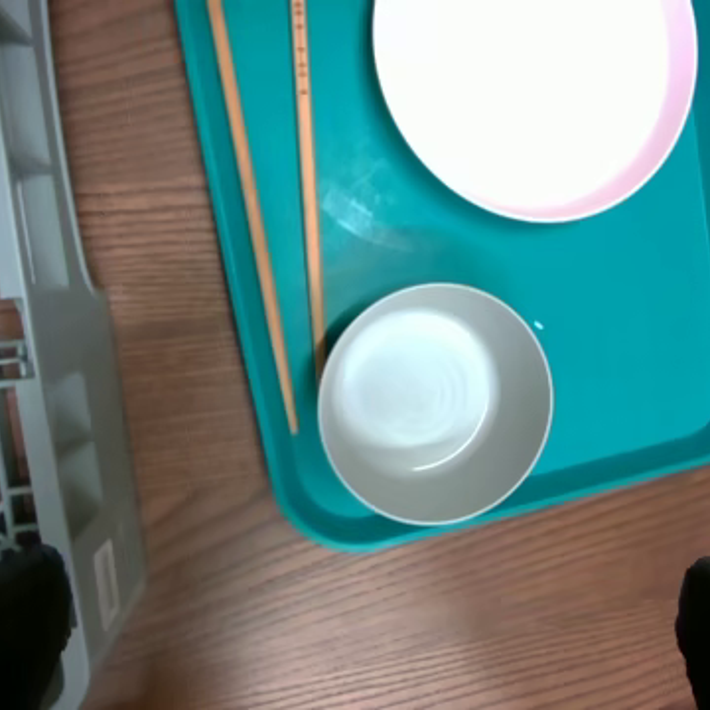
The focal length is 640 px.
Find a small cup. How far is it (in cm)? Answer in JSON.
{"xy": [438, 391], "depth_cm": 36.0}
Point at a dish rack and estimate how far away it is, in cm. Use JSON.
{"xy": [0, 135], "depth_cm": 22.1}
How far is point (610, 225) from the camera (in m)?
0.38
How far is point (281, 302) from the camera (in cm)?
34.2
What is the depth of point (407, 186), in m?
0.35
